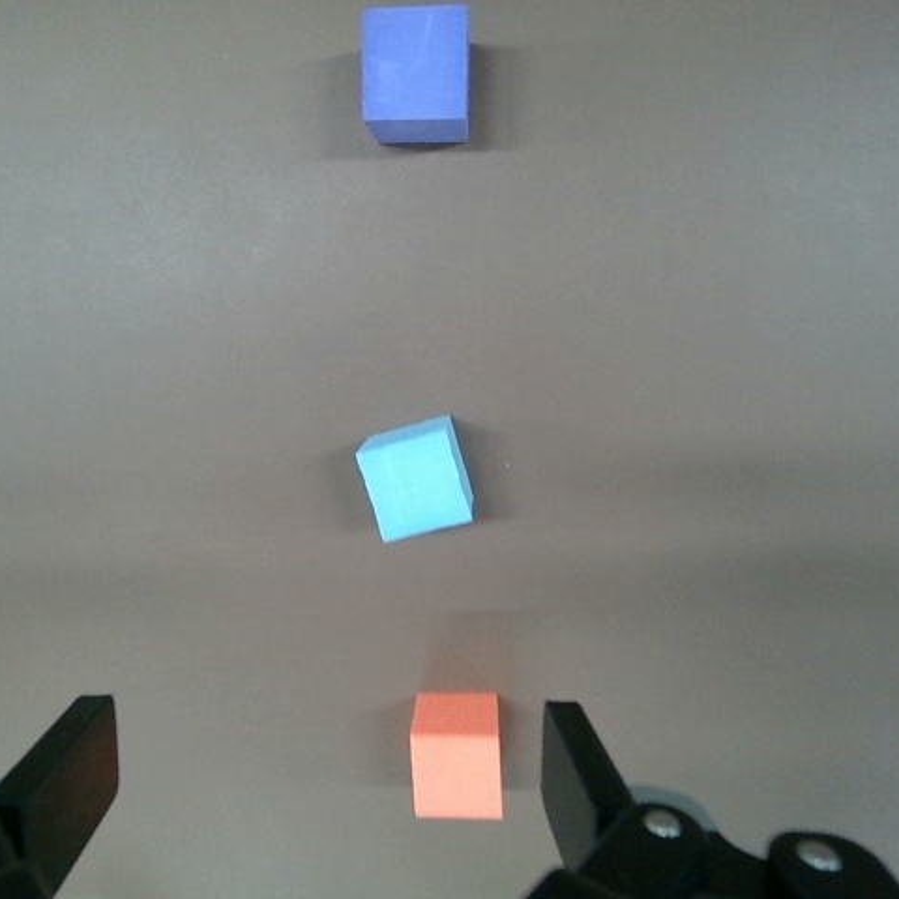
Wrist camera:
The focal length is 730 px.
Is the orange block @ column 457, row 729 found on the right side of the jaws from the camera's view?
yep
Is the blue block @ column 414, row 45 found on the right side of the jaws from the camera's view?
yep
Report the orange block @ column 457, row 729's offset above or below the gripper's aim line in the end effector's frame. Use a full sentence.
The up/down offset of the orange block @ column 457, row 729 from the tool axis, in the tool frame, is 17.3 centimeters down.
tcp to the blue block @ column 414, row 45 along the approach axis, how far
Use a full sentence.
For the fingertips to be even with the blue block @ column 414, row 45, the arm must advance 27.3 centimeters.
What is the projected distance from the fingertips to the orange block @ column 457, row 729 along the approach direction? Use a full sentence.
Along the gripper's pointing direction, the orange block @ column 457, row 729 lies ahead of the fingertips by 32.4 centimeters.
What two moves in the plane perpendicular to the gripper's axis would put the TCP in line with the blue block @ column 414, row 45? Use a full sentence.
To center the blue block @ column 414, row 45 on the tool axis, the gripper moves 3.0 centimeters right and 25.9 centimeters up.
